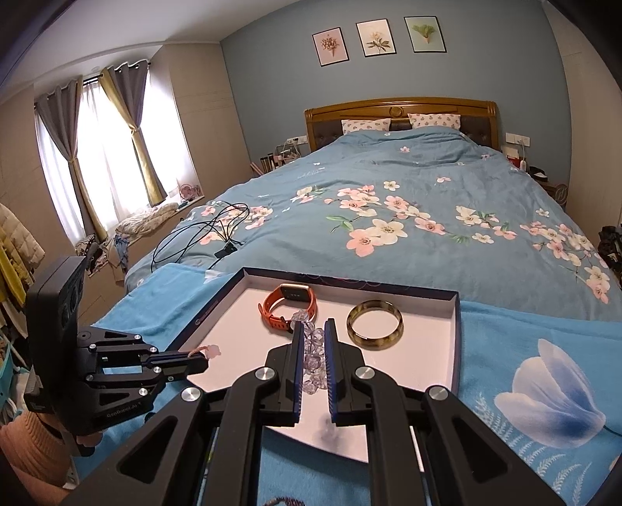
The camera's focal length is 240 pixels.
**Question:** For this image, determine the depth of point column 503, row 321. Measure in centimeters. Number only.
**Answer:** 19.9

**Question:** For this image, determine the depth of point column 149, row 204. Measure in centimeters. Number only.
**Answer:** 206.7

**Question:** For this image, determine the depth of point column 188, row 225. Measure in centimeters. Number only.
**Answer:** 94.8

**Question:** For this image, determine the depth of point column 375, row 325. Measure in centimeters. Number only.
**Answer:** 25.1

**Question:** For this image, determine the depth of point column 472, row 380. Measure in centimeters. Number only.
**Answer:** 16.7

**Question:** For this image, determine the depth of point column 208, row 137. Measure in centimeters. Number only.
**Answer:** 213.4

